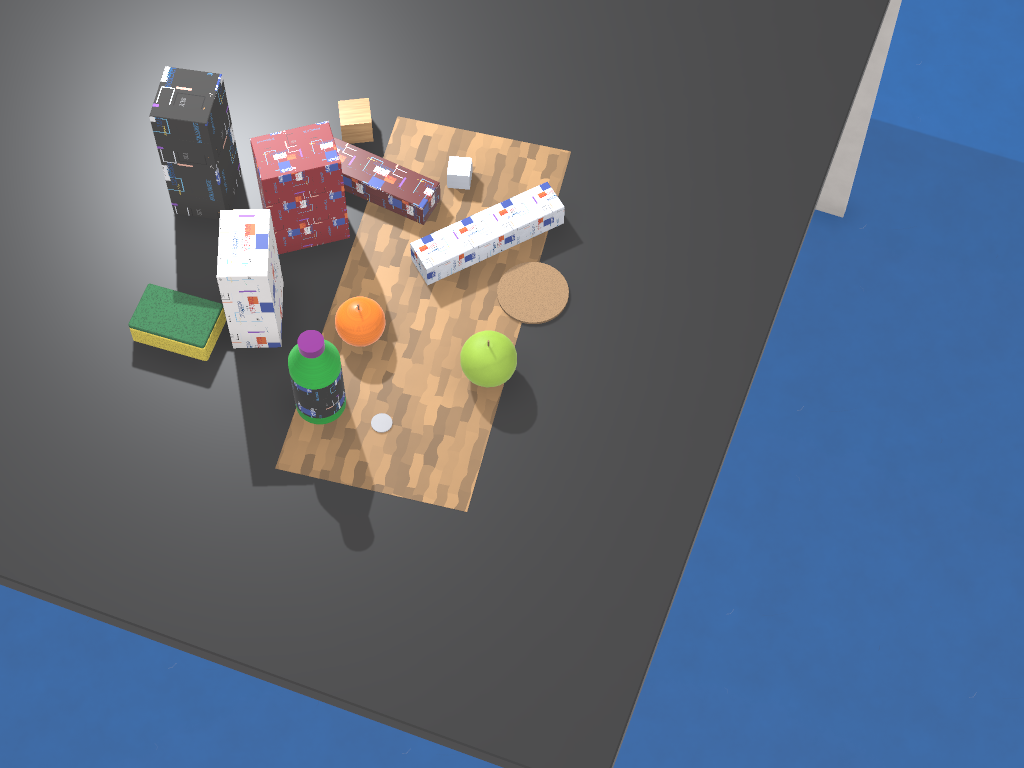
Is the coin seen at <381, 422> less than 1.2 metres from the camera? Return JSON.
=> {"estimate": false}
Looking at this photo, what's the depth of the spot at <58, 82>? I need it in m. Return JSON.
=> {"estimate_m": 2.55}
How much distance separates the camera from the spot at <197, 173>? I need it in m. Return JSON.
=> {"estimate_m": 2.36}
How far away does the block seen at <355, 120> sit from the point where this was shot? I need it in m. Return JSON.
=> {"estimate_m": 2.47}
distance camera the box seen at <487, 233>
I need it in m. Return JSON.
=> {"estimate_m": 2.39}
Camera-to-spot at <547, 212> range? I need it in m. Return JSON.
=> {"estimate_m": 2.40}
